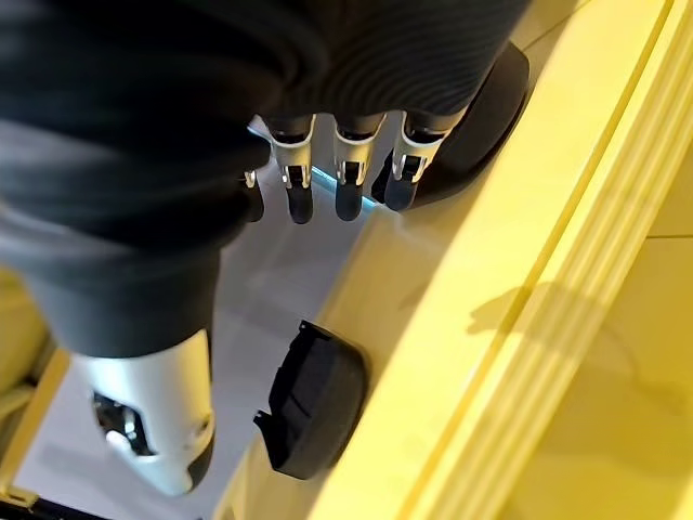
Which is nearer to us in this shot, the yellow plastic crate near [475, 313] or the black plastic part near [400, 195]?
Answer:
the black plastic part
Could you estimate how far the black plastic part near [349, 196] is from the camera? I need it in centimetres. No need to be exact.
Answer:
It's roughly 19cm from the lens.
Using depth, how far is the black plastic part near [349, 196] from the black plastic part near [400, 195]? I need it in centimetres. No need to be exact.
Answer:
Around 3cm.
